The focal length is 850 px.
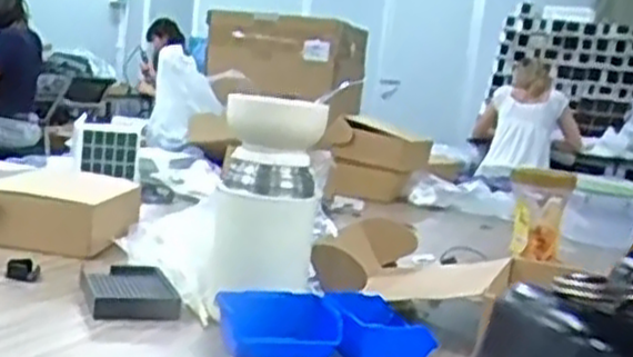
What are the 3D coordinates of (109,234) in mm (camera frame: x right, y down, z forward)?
(-296, 79, 1201)

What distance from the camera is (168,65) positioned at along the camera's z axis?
2394 millimetres

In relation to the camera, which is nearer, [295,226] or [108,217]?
[295,226]

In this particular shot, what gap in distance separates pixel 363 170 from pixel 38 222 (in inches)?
50.89

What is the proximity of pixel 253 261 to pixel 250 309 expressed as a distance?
0.318ft

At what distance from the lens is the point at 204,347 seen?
83.6 cm

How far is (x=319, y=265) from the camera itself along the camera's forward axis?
97.5 centimetres

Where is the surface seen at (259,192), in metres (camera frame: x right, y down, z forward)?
(-0.062, 0.016, 0.912)

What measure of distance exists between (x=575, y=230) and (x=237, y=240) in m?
1.39

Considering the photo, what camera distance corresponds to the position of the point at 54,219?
1122 millimetres

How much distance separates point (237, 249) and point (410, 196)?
1459 mm

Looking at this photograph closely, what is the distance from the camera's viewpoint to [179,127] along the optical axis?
2320 mm

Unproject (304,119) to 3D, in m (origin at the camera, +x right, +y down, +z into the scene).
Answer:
(-0.012, -0.061, 0.884)

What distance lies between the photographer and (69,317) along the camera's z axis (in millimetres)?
866

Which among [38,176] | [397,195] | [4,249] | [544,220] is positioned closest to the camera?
[4,249]

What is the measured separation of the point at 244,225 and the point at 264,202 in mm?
37

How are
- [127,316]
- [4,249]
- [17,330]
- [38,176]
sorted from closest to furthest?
[17,330], [127,316], [4,249], [38,176]

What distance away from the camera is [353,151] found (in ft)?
7.55

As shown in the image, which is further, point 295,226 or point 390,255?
point 390,255

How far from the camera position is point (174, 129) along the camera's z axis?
91.44 inches

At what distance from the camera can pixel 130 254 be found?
1.17 metres

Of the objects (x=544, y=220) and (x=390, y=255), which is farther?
(x=544, y=220)

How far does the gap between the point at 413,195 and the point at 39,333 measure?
1622mm
